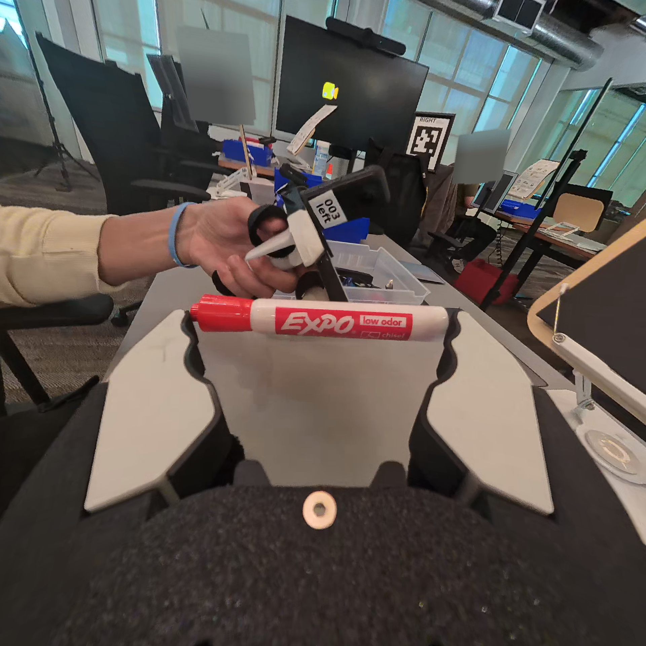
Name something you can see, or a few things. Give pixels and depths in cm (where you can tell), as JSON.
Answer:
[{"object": "clear plastic tray", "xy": [377, 276]}, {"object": "red-and-white marker", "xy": [332, 323], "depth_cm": 12.8}, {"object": "grey table", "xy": [314, 402], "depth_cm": 35.6}, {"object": "wood-edged black board", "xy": [594, 314], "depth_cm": 34.0}, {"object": "chair", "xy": [52, 311], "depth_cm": 34.7}]

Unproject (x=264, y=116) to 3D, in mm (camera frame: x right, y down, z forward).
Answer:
(-922, -3247, 4257)

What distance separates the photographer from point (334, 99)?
3.149 m

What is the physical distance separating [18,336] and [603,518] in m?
1.759

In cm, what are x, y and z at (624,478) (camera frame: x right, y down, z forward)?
(38.4, 19.8, 34.4)

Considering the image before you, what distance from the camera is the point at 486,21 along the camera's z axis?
3707 mm

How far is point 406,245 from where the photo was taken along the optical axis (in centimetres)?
174.9

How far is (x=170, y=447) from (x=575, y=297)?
0.484 metres

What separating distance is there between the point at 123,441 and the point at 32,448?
0.387 meters

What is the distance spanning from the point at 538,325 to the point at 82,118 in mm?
1306

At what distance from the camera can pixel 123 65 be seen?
3.634 meters

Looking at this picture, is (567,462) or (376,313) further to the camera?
(376,313)

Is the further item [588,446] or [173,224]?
[588,446]

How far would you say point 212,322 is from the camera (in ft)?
0.410

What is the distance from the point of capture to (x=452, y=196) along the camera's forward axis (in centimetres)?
255.3

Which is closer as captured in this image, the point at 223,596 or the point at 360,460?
the point at 223,596

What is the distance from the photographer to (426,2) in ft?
12.716

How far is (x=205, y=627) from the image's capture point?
37 millimetres
